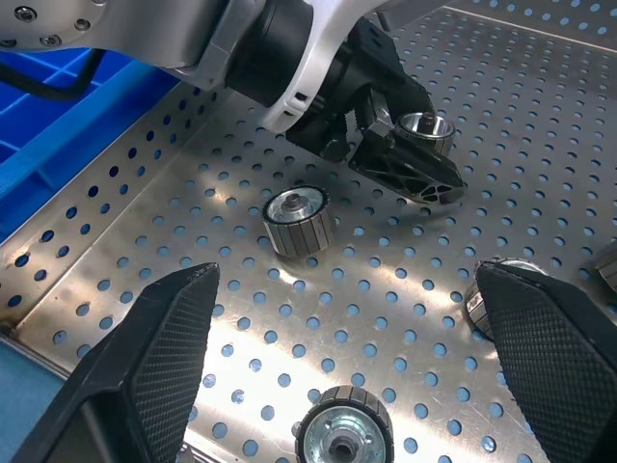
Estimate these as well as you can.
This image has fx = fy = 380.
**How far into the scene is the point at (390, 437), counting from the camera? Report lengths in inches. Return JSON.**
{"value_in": 5.9}

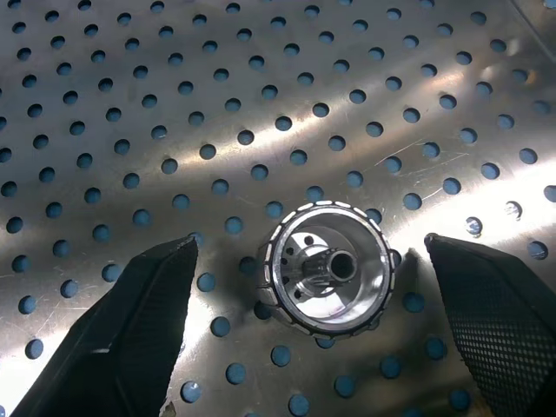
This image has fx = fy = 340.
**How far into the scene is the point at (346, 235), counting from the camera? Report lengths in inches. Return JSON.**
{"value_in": 4.0}

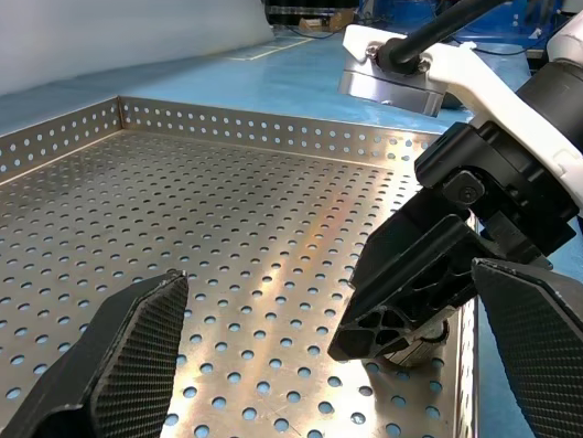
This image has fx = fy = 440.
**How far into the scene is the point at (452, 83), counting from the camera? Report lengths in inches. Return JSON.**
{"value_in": 5.9}

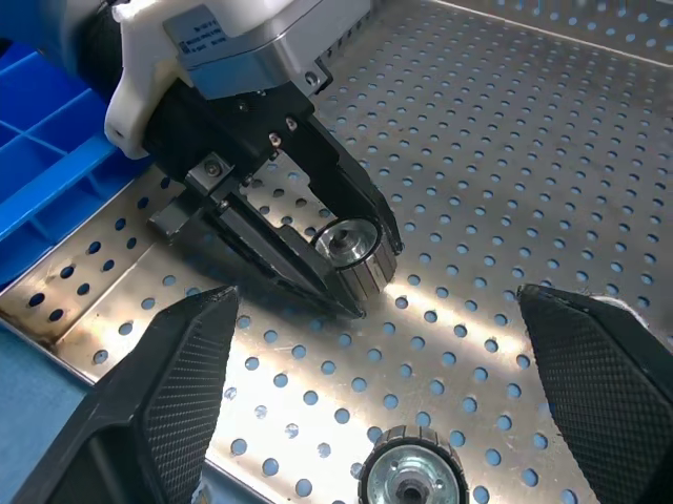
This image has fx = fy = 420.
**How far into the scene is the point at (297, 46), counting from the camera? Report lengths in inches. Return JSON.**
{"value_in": 4.2}

